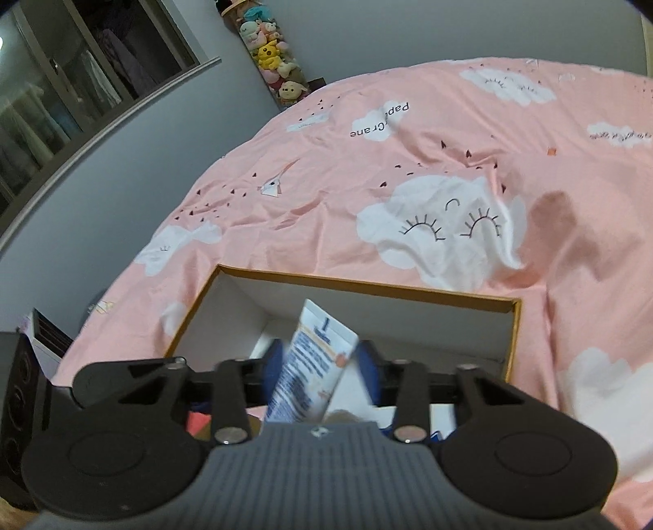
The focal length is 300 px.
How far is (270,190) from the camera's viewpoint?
600 mm

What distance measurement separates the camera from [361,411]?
27.5cm

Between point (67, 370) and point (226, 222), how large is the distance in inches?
16.44

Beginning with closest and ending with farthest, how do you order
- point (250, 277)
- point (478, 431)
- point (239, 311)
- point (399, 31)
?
point (478, 431), point (250, 277), point (239, 311), point (399, 31)

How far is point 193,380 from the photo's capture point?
0.287ft

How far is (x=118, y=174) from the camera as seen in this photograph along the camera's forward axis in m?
1.20

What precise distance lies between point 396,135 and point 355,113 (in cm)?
16.2

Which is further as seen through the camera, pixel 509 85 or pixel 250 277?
pixel 509 85

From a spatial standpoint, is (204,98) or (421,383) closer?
(421,383)

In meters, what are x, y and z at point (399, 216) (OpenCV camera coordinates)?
(0.104, -0.077, 0.393)

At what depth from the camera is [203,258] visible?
19.21 inches

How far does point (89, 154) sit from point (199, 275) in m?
1.21

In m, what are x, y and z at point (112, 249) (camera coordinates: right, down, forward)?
(-1.011, -0.123, 1.229)

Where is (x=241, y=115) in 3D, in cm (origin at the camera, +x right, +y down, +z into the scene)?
(-51.9, -104.2, 176.2)

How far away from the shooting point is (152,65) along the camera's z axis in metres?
1.44

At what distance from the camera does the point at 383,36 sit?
56.19 inches

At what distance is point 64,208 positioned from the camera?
99.1cm

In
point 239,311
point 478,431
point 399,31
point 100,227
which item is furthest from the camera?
point 399,31

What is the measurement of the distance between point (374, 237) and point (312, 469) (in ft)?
1.17

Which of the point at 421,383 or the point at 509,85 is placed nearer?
the point at 421,383

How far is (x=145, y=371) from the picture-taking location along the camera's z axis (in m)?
0.18

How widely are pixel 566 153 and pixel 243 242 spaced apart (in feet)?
1.88

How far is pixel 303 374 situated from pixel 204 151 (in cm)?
175.2
